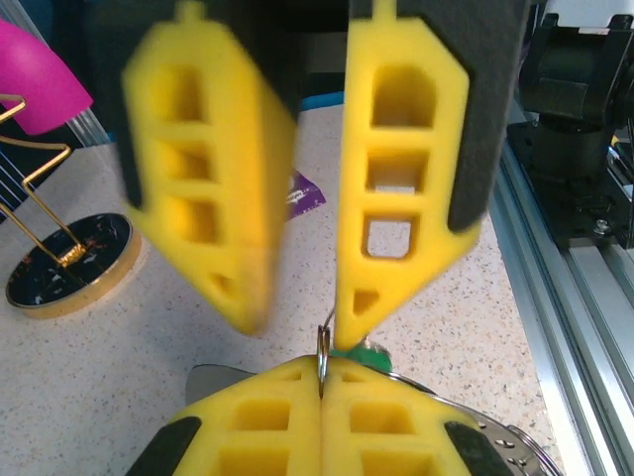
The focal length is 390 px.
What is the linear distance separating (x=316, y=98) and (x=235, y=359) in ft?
1.591

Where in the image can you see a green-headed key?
(369, 353)

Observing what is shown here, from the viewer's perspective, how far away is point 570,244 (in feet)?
1.081

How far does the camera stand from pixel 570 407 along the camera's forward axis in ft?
0.808

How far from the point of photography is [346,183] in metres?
0.067

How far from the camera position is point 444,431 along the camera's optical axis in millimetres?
61

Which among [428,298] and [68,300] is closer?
[428,298]

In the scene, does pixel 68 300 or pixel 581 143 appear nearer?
pixel 581 143

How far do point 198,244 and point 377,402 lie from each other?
0.046m

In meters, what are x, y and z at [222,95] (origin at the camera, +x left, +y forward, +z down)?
(0.016, 0.066, -0.024)

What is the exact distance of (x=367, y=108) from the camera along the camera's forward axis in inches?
2.43

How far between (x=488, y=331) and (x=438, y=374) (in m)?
0.053

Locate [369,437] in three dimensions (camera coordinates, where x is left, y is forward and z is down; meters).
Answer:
(-0.008, 0.060, 0.031)

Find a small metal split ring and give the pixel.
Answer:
(323, 349)

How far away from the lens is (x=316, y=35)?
10.2 cm

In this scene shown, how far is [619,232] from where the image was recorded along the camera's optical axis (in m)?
0.321

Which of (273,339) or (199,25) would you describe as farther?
(273,339)

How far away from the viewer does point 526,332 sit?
0.288 meters

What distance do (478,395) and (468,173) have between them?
9.73 inches
